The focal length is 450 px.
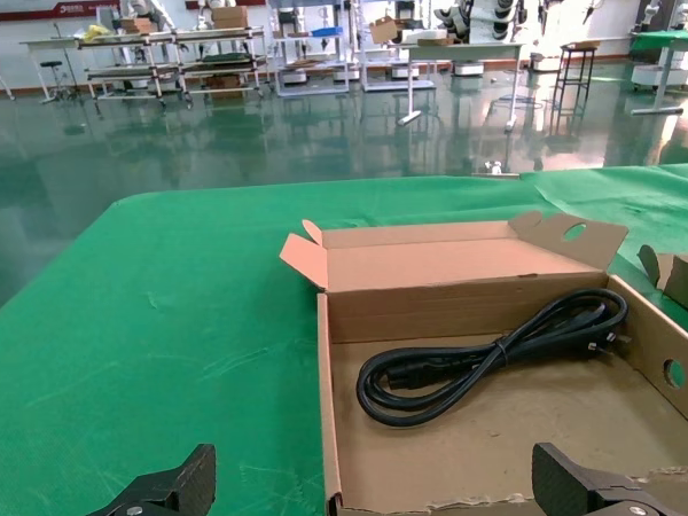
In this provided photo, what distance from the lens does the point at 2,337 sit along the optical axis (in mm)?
417

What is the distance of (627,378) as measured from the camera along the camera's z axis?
13.22 inches

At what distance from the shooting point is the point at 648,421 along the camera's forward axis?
0.297 m

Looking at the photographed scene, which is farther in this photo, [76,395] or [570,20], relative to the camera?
[570,20]

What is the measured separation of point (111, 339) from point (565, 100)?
4628 millimetres

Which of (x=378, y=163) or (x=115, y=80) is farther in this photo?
(x=115, y=80)

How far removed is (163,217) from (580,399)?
579 mm

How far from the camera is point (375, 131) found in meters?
3.584

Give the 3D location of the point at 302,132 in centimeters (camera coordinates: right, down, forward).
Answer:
(-33.9, -102.0, 366.5)

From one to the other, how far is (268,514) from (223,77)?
5223mm

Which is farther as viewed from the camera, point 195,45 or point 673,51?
point 195,45

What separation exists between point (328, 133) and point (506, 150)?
137.0 cm

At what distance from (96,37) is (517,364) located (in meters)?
5.301

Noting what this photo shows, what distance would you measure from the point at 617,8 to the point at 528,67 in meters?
1.054

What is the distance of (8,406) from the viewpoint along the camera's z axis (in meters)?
0.331

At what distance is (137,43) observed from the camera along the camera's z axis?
434.3 cm

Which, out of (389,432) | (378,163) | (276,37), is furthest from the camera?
(276,37)

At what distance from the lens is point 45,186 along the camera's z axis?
294.0 centimetres

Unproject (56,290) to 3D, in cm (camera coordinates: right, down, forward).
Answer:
(-31.6, 3.6, 49.2)

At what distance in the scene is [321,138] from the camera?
11.494 feet

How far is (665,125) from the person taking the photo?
333.5 centimetres

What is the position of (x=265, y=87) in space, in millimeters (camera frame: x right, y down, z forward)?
(-900, -1953, 5163)

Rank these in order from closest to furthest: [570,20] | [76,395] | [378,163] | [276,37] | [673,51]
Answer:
[76,395] → [378,163] → [673,51] → [570,20] → [276,37]
